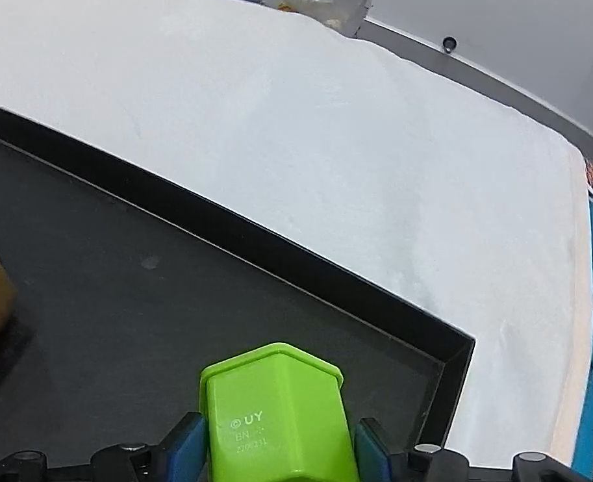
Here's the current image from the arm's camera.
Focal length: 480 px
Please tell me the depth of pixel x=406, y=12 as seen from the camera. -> The camera sees pixel x=406, y=12 at a depth of 126.7 centimeters.
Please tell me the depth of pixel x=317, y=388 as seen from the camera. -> The camera sees pixel x=317, y=388 at a depth of 13.7 centimeters.
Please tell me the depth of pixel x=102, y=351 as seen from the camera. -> The camera sees pixel x=102, y=351 at a depth of 24.1 centimeters.
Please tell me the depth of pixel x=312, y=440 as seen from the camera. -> The camera sees pixel x=312, y=440 at a depth of 12.0 centimeters.
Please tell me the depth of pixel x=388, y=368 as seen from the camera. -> The camera sees pixel x=388, y=368 at a depth of 26.7 centimeters.
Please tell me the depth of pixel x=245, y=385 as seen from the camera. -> The camera sees pixel x=245, y=385 at a depth of 13.4 centimeters.
